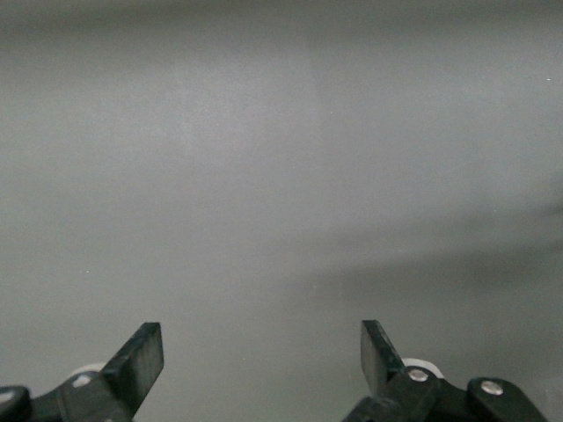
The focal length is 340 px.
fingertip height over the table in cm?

40.7 cm.

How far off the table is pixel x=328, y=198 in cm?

0.0 cm.

